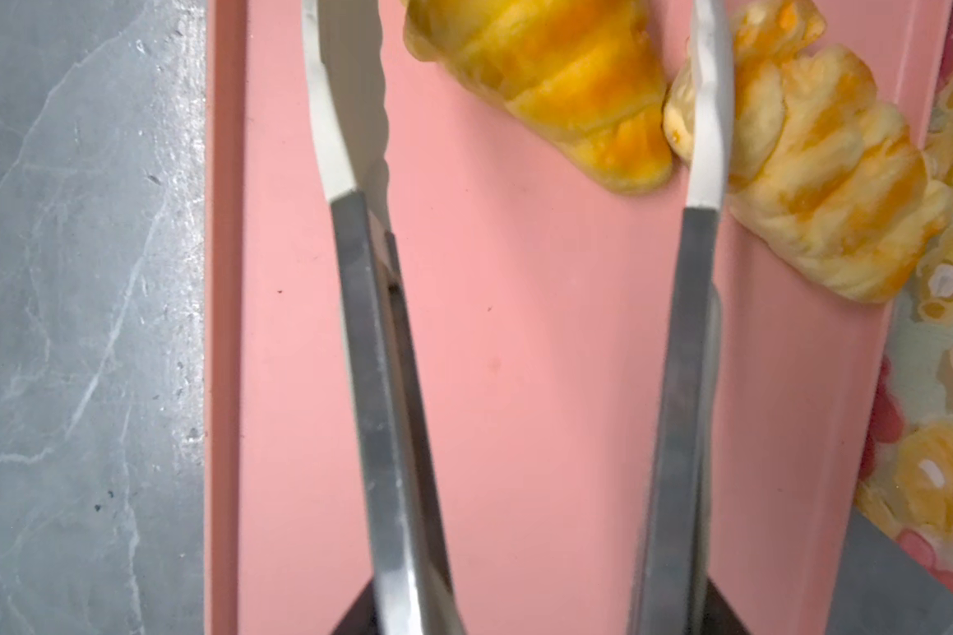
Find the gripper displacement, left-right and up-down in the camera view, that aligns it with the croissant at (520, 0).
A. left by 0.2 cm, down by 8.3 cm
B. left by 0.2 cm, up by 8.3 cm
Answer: B.
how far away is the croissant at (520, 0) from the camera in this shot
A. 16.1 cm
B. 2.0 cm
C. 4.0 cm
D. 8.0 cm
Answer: A.
